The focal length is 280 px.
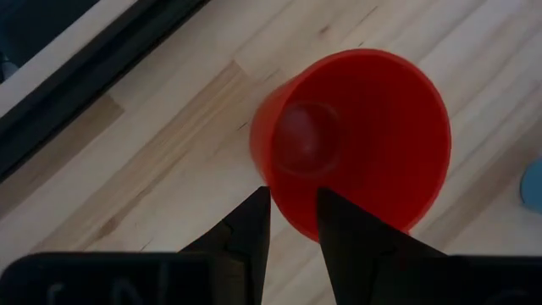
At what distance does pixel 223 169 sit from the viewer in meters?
0.200

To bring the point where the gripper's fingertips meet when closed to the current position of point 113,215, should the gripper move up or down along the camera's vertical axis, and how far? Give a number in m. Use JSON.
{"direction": "down", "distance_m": 0.023}

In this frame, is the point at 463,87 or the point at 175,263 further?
the point at 463,87

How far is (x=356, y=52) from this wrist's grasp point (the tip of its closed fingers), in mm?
67

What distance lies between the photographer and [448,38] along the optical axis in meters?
0.221

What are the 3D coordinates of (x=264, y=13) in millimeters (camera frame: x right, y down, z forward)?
(-6, -100, 192)

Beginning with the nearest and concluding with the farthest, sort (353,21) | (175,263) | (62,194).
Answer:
(175,263) < (62,194) < (353,21)

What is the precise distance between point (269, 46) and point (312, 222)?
0.427ft

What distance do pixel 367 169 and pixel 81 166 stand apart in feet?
0.613

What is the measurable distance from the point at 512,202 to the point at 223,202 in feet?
0.872

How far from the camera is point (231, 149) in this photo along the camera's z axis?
19.9cm

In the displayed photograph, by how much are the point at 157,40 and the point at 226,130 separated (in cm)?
7.3

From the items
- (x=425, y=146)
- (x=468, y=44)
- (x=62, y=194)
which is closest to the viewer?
(x=425, y=146)

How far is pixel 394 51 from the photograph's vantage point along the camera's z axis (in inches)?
8.39

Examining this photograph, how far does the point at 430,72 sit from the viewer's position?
0.725 feet

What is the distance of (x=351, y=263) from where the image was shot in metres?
0.073

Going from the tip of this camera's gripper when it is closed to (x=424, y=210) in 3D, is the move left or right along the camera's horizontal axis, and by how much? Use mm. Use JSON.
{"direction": "right", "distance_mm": 61}

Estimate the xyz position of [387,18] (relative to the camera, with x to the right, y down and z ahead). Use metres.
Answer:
(0.088, -0.105, 0.209)

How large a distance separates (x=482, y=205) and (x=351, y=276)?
0.243 metres

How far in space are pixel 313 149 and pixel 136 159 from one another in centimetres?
12.4

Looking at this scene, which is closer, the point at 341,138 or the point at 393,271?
the point at 393,271

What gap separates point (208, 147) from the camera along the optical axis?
19.6 centimetres

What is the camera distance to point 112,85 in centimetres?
17.6

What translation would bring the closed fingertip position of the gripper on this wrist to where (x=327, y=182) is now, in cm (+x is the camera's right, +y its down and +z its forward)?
(2.9, 0.1, 8.7)

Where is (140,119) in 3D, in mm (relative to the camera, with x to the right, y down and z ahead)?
(-90, -24, 185)

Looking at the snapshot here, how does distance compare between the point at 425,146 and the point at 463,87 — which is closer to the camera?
the point at 425,146

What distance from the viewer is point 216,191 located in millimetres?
201
